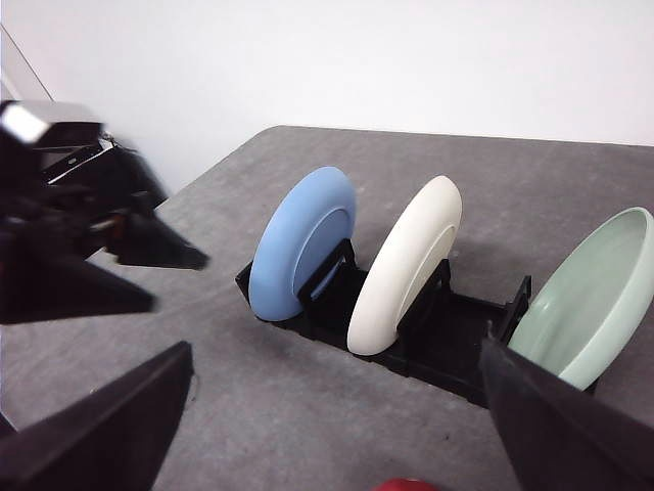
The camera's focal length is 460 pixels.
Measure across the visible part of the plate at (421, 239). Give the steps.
Real size ≈ 18.4 cm
Edges: (353, 352), (454, 184)
Size in pixels = √((454 − 353)² + (352 − 184)²) = 196 px
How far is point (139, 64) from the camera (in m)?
1.32
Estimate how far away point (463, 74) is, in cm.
77.2
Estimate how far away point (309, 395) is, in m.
0.51
